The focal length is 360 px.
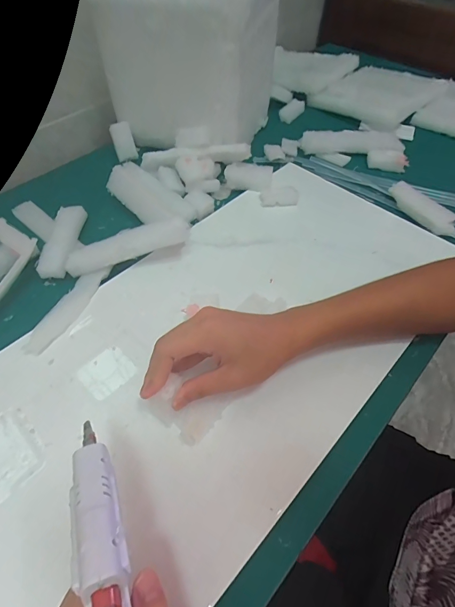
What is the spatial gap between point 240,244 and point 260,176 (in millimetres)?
134

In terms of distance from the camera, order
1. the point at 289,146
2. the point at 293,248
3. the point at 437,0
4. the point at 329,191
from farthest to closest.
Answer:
the point at 437,0
the point at 289,146
the point at 329,191
the point at 293,248

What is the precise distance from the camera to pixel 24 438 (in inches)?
12.91

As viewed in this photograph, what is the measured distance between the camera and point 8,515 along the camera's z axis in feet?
0.973

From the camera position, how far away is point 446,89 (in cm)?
67.4

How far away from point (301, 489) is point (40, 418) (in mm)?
242

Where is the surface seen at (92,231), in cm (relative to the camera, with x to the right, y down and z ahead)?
(-19.3, -10.3, 50.1)

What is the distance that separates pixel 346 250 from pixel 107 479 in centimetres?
37.8

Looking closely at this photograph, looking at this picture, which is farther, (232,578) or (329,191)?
(329,191)

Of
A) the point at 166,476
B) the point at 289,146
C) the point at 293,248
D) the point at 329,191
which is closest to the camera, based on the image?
the point at 166,476

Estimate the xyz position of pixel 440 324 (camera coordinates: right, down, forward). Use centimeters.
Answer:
(20.8, 1.9, 35.5)

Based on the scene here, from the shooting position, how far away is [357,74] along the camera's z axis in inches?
28.35

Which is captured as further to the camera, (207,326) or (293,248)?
(293,248)

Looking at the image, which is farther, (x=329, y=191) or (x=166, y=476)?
(x=329, y=191)

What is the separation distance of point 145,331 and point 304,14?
1.079m

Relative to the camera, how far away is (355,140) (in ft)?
1.975

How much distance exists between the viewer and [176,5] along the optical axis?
41.0 centimetres

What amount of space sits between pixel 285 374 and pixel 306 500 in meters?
0.107

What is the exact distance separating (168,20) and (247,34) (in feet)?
0.347

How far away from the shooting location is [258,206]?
20.29 inches

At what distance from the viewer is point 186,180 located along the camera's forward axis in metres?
0.531

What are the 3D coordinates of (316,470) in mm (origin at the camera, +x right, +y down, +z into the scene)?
(77, 143, 320)

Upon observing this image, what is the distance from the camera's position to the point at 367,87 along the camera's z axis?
67.2cm
